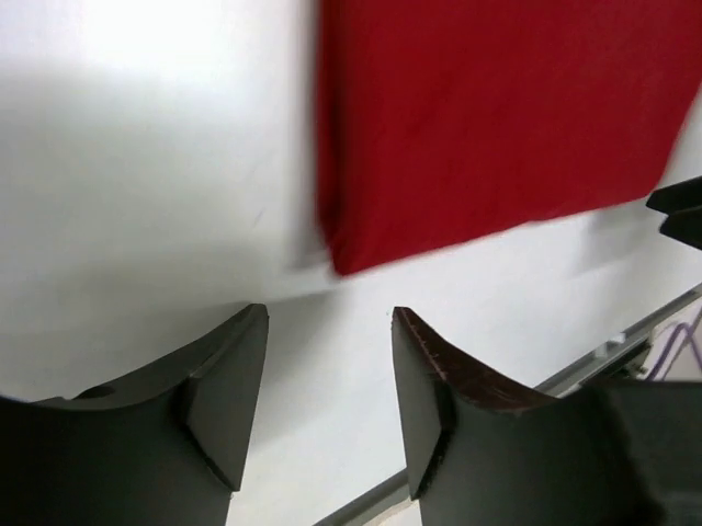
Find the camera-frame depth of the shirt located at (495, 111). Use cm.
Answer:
17.1 centimeters.
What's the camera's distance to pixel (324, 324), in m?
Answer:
0.174 meters.
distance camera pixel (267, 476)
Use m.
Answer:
0.196 meters.
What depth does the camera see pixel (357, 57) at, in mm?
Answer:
124 millimeters.
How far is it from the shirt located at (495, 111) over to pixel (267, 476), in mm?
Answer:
186 millimeters.
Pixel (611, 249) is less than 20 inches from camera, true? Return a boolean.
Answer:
True
